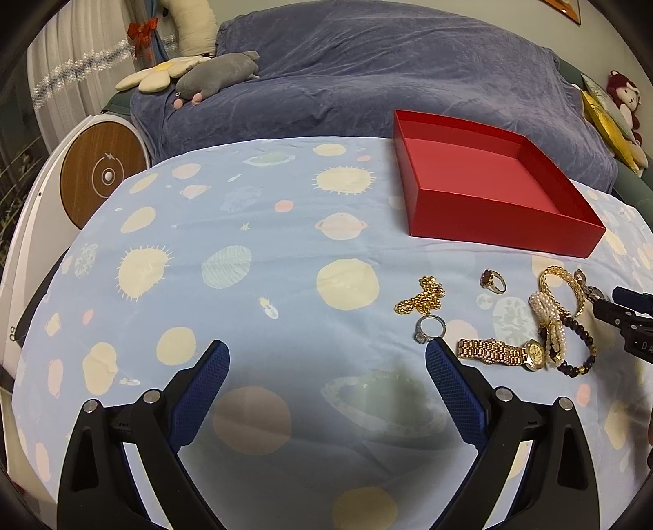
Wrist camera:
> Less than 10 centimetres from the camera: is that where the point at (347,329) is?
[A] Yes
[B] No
[B]
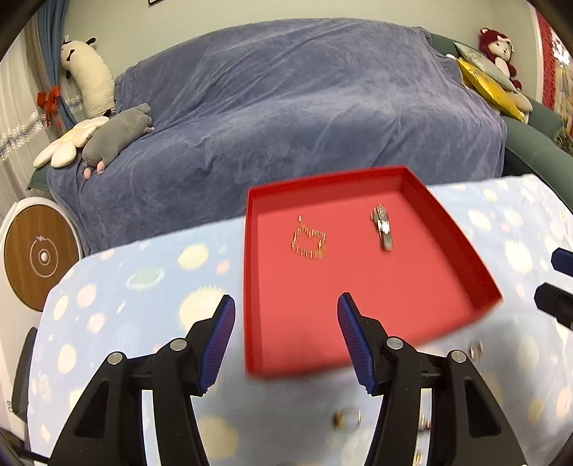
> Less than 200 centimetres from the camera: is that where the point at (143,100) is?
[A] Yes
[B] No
[A]
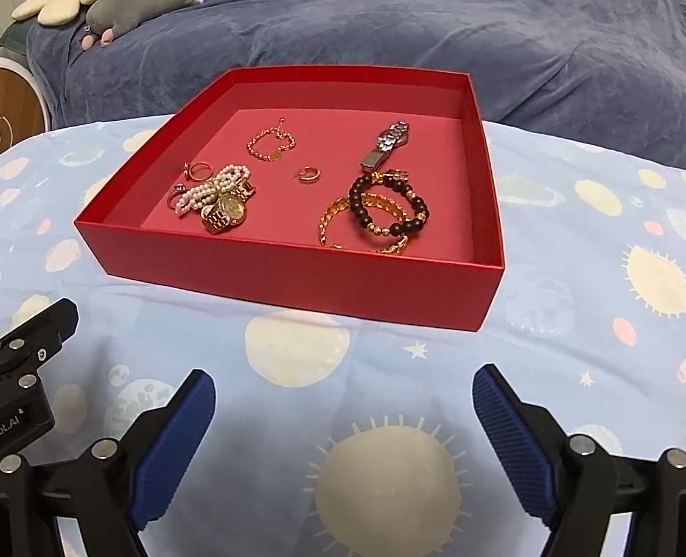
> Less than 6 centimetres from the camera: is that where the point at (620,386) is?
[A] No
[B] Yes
[A]
